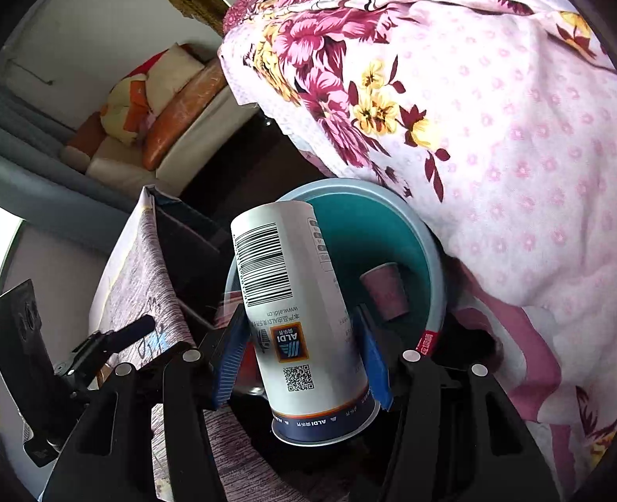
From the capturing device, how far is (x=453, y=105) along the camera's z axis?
84mm

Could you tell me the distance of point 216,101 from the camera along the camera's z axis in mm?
857

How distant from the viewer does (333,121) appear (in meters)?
0.209

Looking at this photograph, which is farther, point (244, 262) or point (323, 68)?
point (323, 68)

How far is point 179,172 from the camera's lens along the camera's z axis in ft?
3.310

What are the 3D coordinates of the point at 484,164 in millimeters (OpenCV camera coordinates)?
(74, -36, 77)

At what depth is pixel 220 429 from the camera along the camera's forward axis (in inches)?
6.52

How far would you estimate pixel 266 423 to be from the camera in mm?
184

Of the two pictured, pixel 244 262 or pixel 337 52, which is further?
pixel 337 52

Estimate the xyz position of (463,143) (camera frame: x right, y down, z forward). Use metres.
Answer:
(0.072, -0.049, 0.087)

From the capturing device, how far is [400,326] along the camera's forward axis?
35.4 cm

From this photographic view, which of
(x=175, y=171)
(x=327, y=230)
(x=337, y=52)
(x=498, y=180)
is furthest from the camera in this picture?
(x=175, y=171)

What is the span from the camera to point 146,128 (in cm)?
105.5

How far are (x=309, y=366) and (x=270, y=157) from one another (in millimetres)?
1093

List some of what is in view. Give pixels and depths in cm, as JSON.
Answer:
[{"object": "paper cup", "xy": [387, 291], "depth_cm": 36.9}, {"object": "bin", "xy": [434, 271], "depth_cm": 16.5}, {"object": "white can", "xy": [294, 307], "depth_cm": 9.8}]

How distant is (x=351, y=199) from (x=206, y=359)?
8.24 inches

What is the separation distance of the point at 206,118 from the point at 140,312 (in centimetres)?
93.5

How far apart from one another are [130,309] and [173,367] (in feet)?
1.096
